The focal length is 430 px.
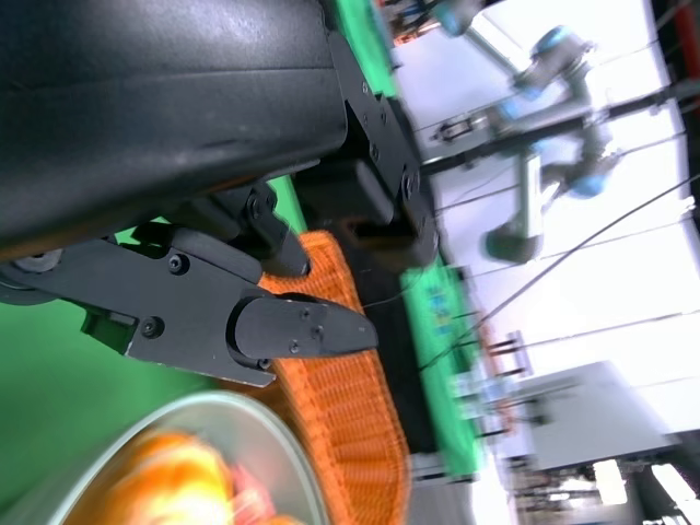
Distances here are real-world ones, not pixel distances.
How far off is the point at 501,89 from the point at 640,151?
22.70 inches

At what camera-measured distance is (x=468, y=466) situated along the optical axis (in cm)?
91.6

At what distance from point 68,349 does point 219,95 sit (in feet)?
0.771

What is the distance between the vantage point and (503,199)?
1.754 meters

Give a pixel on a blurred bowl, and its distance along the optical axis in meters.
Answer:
(279,459), 0.239 meters

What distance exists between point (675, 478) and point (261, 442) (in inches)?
215.15

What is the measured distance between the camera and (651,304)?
1.766 m

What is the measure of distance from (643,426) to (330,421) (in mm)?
1040

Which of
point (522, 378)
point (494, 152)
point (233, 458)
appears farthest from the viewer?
point (522, 378)

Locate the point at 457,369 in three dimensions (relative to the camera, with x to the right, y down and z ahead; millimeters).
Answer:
(242, 255, 1032)

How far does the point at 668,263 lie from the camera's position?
170.6cm

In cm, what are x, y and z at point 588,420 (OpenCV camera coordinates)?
(65.9, 44.8, 120.5)

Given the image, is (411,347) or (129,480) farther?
(411,347)

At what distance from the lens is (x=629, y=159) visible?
1.624 m

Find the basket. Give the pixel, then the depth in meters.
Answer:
[351, 436], 0.466 meters

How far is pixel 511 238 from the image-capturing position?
4.672 feet

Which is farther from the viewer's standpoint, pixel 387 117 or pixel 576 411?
pixel 576 411

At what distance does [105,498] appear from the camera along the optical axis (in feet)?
0.539

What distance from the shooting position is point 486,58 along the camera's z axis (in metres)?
1.628
